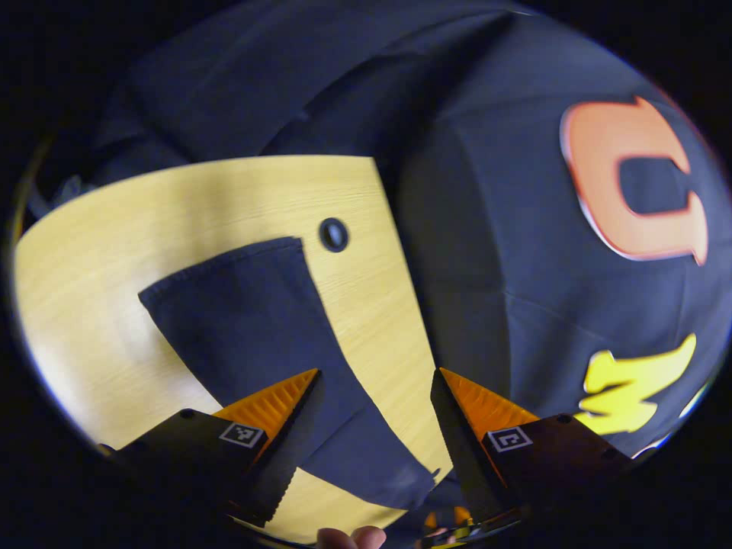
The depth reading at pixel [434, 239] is 415 millimeters.
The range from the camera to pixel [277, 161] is 300 millimeters.
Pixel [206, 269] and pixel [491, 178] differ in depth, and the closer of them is pixel [206, 269].
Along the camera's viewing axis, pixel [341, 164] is 385 millimeters out.
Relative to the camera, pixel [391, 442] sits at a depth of 382 millimeters.
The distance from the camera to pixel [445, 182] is 360 millimeters.
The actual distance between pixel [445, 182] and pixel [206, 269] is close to 370 millimeters.
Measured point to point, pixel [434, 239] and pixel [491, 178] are 158 millimeters apart.
